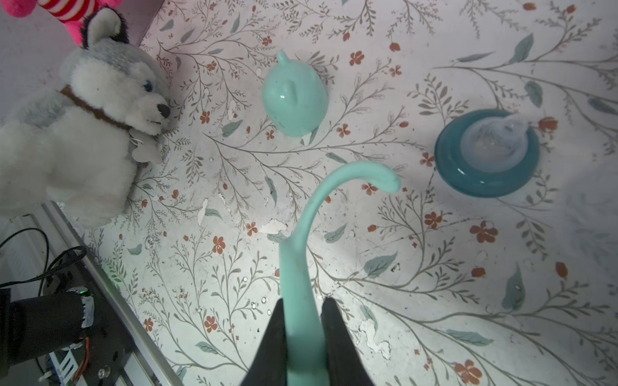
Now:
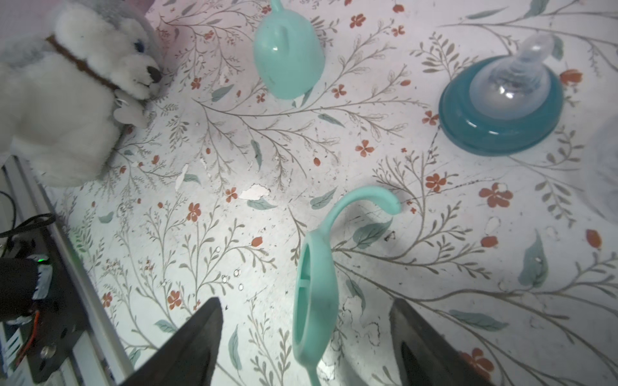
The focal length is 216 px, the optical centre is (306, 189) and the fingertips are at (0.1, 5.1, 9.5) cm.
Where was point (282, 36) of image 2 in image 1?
[291, 90]
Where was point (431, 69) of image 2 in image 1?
[427, 112]
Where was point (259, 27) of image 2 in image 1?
[267, 76]
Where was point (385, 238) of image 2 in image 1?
[392, 269]
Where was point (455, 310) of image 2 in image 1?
[451, 329]
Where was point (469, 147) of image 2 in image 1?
[461, 190]
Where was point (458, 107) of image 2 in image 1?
[451, 156]
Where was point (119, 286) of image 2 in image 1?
[158, 313]
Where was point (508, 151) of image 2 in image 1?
[494, 195]
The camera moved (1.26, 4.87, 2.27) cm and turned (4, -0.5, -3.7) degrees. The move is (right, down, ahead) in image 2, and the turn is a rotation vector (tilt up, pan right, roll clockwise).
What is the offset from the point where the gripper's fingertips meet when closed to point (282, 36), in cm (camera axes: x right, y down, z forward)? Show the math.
In image 1: (291, 90)
Lens distortion: small
Corrected for the turn = (291, 90) rotated by (-4, 0.5, 3.7) degrees = (299, 107)
Shift in y = 107 - 36 = 71 px
Pixels from centre = 107 - 189 = -82 px
Depth = (focal length · move down - pixels from centre · move ahead) / shift = (216 · 4.87 - (-82) · 2.27) / 71 = (1051.92 - (-186.14)) / 71 = 1238.06 / 71 = 17.4 cm
Right of the camera ≈ -1.9 cm
Down from the camera ≈ -11.4 cm
From the fingertips = (right, down, depth) - fingertips = (-1.9, -11.4, 17.4) - (0.1, 5.1, 9.5) = (-2.0, -16.5, 7.9) cm
Would the fingertips close on that exact spot? no
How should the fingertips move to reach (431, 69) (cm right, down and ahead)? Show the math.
In image 1: (427, 112)
Lens distortion: small
Corrected for the turn = (427, 112) rotated by (-4, 0.5, 3.7) degrees = (431, 136)
Shift in y = 136 - 69 = 67 px
Pixels from centre = 136 - 189 = -53 px
Depth = (focal length · move down - pixels from centre · move ahead) / shift = (216 · 4.87 - (-53) · 2.27) / 67 = (1051.92 - (-120.31)) / 67 = 1172.23 / 67 = 17.5 cm
Right of the camera ≈ 10.1 cm
Down from the camera ≈ -9.0 cm
From the fingertips = (right, down, depth) - fingertips = (10.1, -9.0, 17.5) - (0.1, 5.1, 9.5) = (10.0, -14.1, 8.0) cm
Would the fingertips close on that exact spot? no
